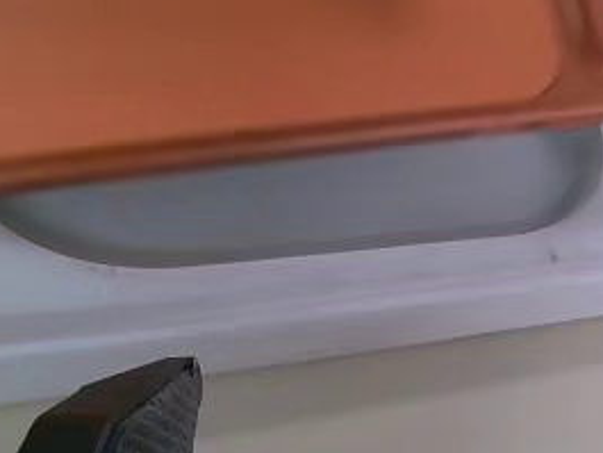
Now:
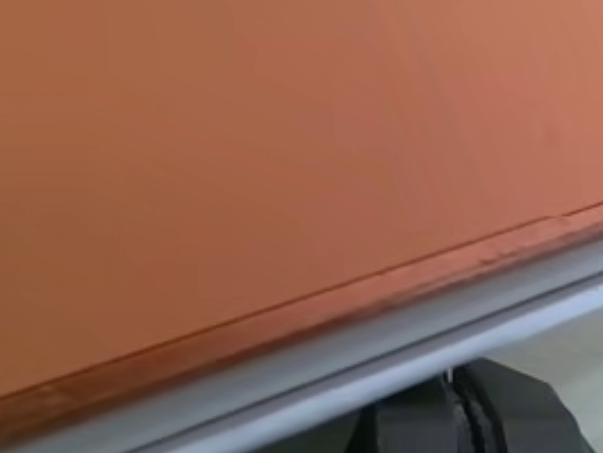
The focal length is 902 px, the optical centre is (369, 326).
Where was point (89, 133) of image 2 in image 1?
out of view
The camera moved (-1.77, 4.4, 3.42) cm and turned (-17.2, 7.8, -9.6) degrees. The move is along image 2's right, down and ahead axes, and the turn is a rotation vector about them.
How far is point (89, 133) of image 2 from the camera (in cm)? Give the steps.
Same point in image 1: out of view, so can't triangulate
Estimated depth: about 7.0 cm
